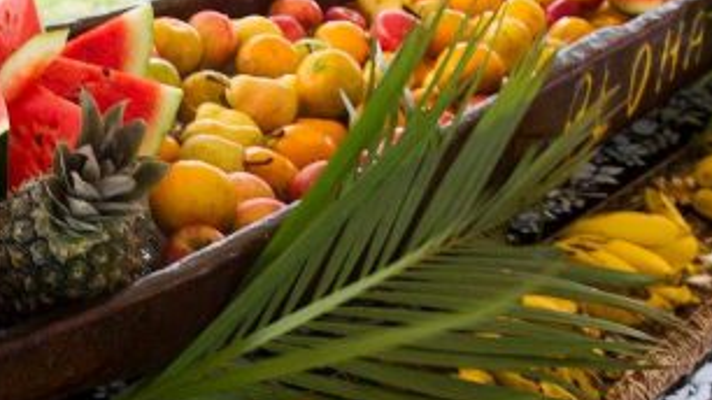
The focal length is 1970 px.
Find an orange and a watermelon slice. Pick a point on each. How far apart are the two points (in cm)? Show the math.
Orange: pixel (194, 196), depth ≈ 161.9 cm
Watermelon slice: pixel (117, 91), depth ≈ 164.0 cm
Offset across the image ≈ 10.9 cm
Depth offset = 164.0 - 161.9 = 2.1 cm
Total distance = √(offset across the image² + depth offset²) = √(10.9² + 2.1²) = 11.1 cm
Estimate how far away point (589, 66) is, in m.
1.798
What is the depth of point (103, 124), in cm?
137.1
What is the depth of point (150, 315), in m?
1.422
